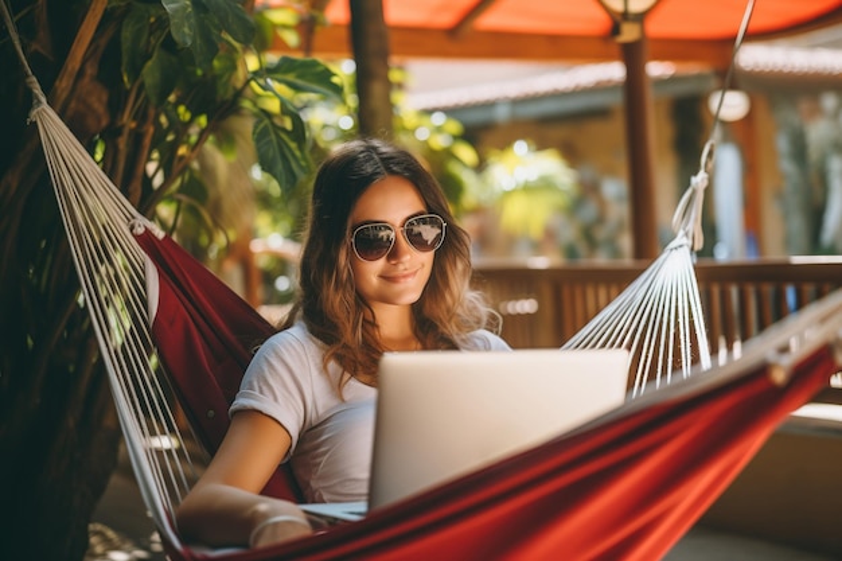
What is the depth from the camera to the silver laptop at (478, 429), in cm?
201.9
